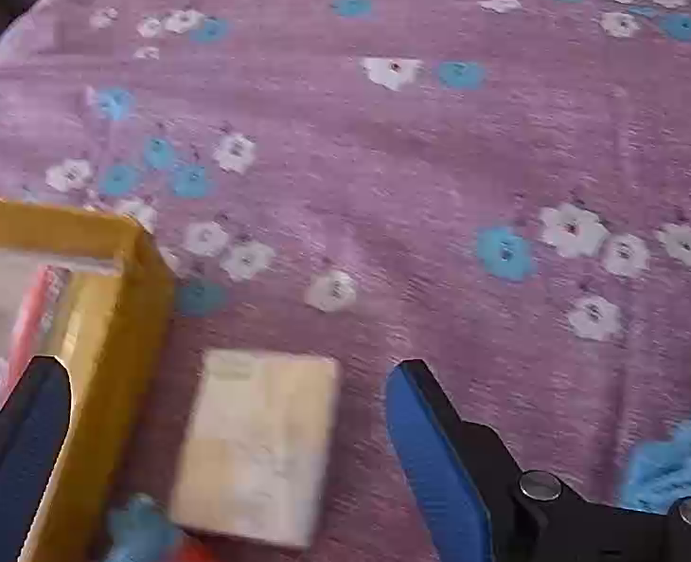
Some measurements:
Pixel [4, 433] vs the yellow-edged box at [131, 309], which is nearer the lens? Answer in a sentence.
In the comparison between pixel [4, 433] and the yellow-edged box at [131, 309], the closer to the camera is pixel [4, 433].

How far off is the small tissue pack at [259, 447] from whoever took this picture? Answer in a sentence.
The depth of the small tissue pack at [259, 447] is 18.5 cm.

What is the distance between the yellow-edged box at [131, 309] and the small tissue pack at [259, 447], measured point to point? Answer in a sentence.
In the real scene, the yellow-edged box at [131, 309] and the small tissue pack at [259, 447] are separated by 7.0 cm, point to point.

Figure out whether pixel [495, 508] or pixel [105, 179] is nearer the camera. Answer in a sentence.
In this photo, of pixel [105, 179] and pixel [495, 508], the one closer to the camera is pixel [495, 508].

